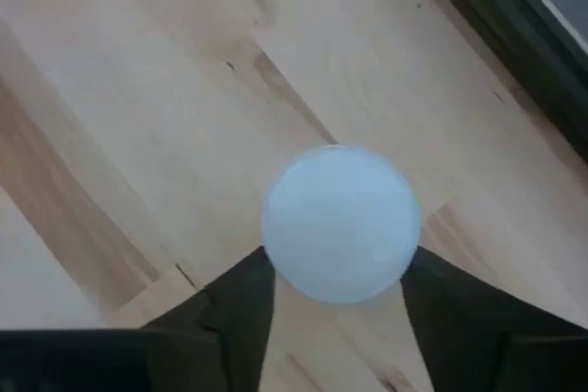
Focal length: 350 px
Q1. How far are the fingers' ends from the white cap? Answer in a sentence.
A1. I'd put it at 2.4 centimetres.

